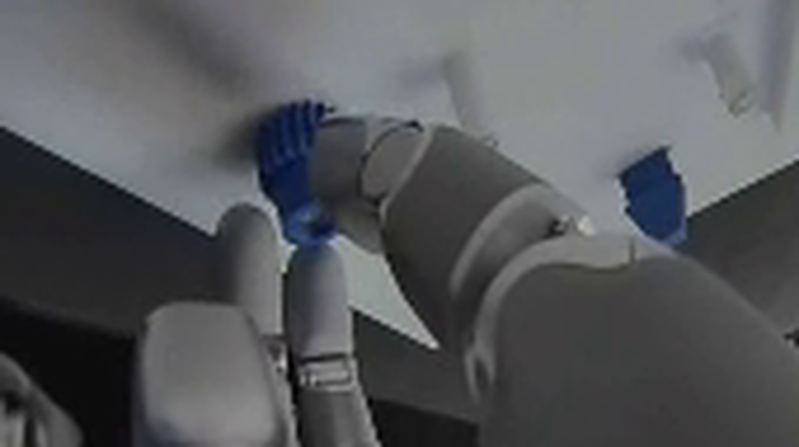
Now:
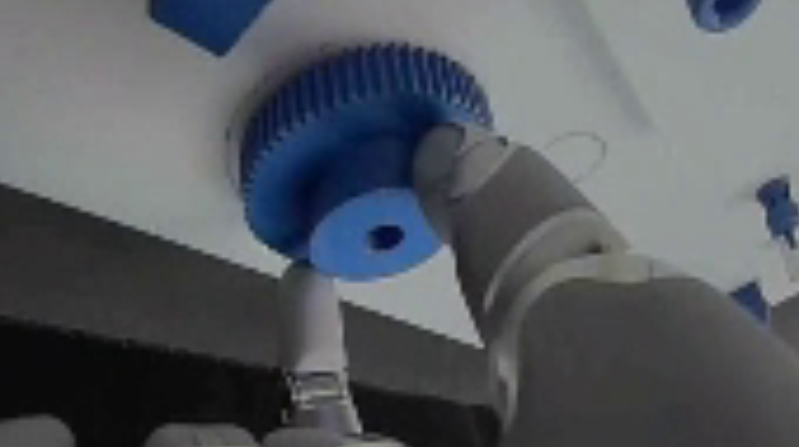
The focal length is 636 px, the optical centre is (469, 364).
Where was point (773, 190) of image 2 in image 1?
out of view
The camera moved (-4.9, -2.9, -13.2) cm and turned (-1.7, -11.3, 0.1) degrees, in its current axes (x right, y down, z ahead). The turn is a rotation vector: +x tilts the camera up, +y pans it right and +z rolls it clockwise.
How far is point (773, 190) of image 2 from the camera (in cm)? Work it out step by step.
Same point in image 1: out of view, so can't triangulate
Estimated depth ≈ 21.7 cm
